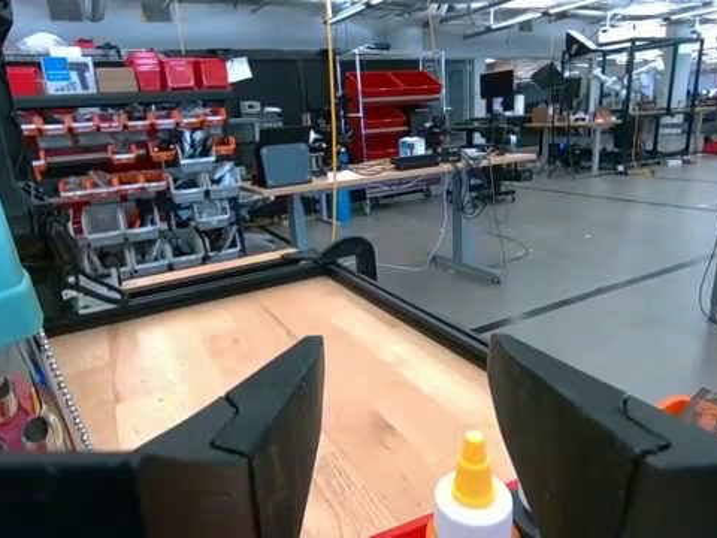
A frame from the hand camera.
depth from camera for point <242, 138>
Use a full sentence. Measured from the camera, point <242, 138> is 7.4 ft away.
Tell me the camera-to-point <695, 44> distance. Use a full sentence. In this image, the depth of point <695, 44> is roughly 17.5 ft.
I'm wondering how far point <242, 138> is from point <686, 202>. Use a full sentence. The distance from point <686, 202> to point <242, 138> is 14.5 ft.
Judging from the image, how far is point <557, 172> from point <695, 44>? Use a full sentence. Point <557, 172> and point <695, 44> are 6.4 ft apart.
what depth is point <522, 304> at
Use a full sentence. Relative to the camera, point <522, 304> sits at a depth of 8.7 ft.
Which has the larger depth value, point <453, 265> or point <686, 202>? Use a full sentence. Comparing point <686, 202> and point <453, 265>, the more distant object is point <686, 202>.
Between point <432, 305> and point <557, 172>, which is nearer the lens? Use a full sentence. Of point <432, 305> and point <557, 172>, the one nearer the lens is point <432, 305>.
